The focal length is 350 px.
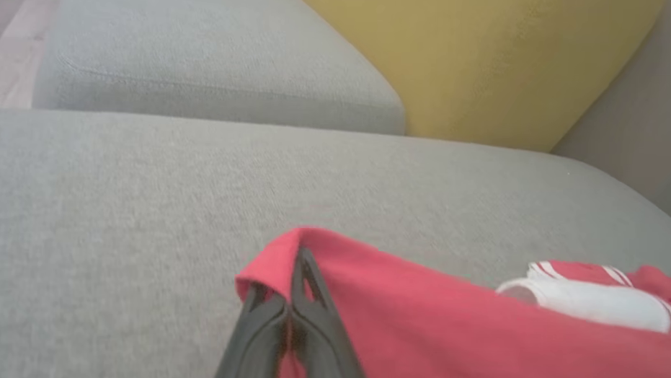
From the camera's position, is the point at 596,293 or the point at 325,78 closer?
the point at 596,293

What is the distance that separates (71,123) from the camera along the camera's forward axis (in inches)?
9.80

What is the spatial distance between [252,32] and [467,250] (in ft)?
1.558

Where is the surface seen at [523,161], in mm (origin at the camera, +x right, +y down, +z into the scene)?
(241, -33, 494)

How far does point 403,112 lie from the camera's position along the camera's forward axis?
0.694 meters

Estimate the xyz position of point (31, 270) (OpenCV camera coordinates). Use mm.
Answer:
(-142, 37, 142)

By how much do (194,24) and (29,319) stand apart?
498 millimetres

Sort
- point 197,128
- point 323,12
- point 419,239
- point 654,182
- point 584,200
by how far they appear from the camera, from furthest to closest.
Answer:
point 323,12
point 654,182
point 584,200
point 197,128
point 419,239

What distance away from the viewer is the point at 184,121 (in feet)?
1.009

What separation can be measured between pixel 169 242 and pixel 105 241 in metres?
0.033

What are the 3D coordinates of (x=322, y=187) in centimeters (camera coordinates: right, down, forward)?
(-1.0, -0.1, 27.4)

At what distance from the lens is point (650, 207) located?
0.550 m

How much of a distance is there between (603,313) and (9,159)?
34.3cm

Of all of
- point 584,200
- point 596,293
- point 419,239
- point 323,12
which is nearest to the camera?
point 596,293

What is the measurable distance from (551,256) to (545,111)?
0.454 m

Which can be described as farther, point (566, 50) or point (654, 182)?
point (654, 182)

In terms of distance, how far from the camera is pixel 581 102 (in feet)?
2.309

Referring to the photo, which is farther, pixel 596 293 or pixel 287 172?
pixel 287 172

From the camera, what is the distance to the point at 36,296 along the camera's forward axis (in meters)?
0.134

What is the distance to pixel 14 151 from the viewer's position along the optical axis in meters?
0.201

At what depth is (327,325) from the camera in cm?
7.3

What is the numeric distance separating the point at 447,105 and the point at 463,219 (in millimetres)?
395

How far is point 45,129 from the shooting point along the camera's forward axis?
232 millimetres
